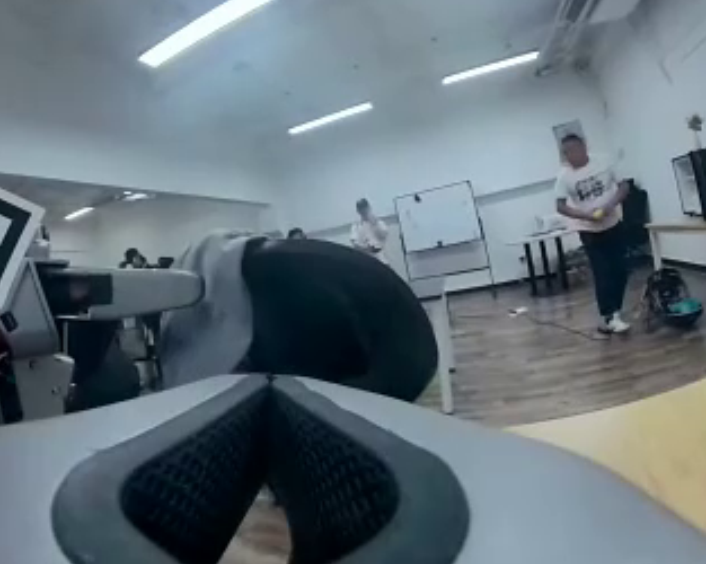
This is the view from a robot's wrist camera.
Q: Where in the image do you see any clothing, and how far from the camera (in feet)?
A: <206, 310>, 0.9 ft
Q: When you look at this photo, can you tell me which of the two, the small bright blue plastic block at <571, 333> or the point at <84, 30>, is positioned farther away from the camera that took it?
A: not found
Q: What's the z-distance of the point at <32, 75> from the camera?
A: ~6.5 ft
